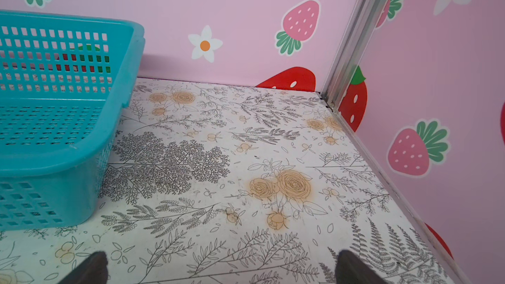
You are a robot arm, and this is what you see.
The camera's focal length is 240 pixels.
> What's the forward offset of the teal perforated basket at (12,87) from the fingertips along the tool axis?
That'd be 255 millimeters.
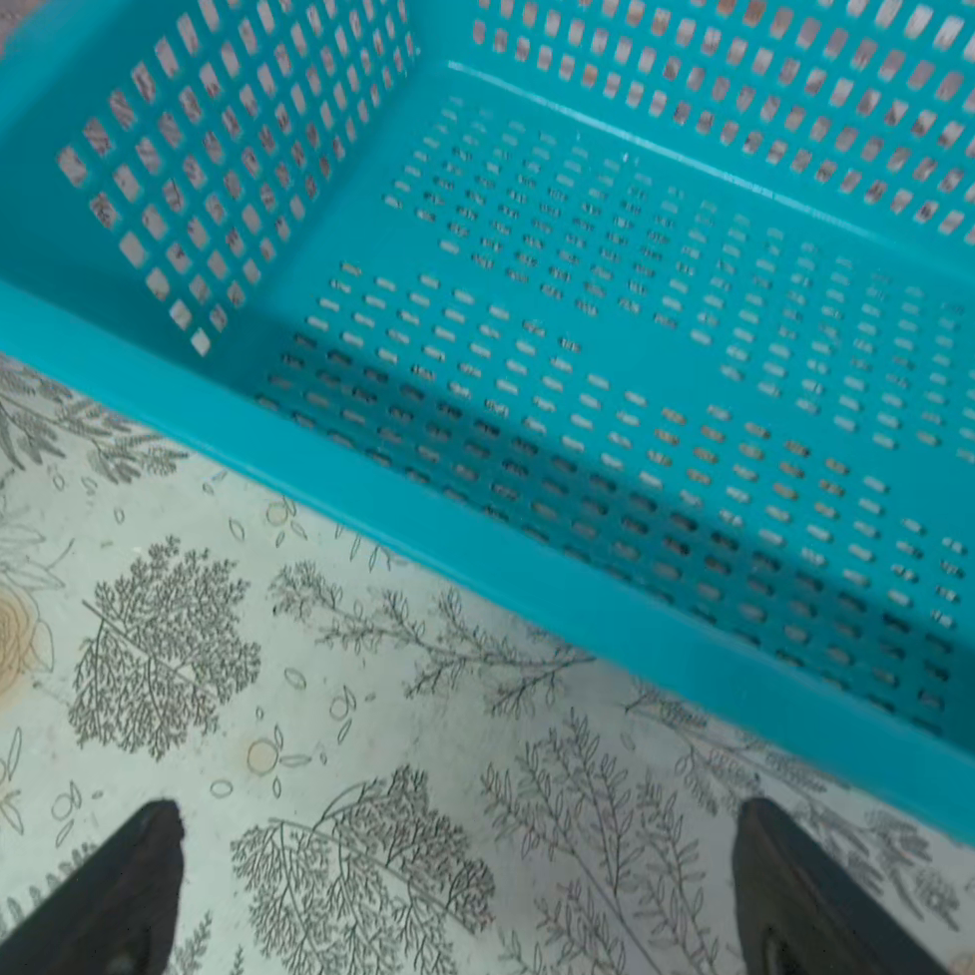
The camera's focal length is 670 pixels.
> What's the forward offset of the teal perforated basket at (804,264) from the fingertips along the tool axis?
That'd be 228 millimeters.
